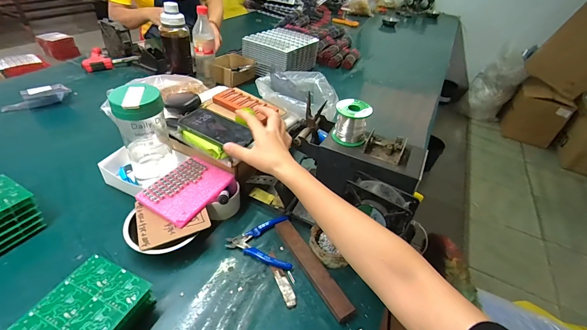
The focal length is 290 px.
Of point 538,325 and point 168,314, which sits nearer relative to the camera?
point 168,314

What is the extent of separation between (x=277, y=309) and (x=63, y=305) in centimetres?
28.1

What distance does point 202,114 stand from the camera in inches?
23.85

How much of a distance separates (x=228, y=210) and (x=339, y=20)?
2491 mm

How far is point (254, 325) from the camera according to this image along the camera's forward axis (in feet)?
1.374

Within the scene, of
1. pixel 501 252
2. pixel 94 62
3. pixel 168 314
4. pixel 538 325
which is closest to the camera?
pixel 168 314

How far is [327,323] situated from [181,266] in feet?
0.837

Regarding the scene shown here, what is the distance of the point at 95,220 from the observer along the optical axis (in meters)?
0.543

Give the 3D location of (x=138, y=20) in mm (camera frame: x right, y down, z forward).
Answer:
(-712, -664, 1331)

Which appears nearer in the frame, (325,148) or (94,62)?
(325,148)

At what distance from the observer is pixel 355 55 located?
1.500m

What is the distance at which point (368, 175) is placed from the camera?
520 mm

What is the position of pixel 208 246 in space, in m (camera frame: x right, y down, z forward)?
(-0.154, 0.148, 0.525)

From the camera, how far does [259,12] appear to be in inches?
87.12

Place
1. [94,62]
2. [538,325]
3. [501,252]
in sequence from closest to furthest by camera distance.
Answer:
[538,325] → [94,62] → [501,252]

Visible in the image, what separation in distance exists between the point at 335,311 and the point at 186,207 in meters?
0.297

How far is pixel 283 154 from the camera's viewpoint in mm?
455

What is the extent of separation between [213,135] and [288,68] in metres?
0.694

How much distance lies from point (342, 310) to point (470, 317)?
19.6 cm

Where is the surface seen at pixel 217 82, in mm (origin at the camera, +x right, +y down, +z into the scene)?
(-273, -297, 1041)

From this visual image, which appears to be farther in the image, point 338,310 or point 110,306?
point 338,310

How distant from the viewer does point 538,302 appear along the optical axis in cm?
135.9

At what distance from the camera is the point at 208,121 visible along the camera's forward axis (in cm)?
58.6
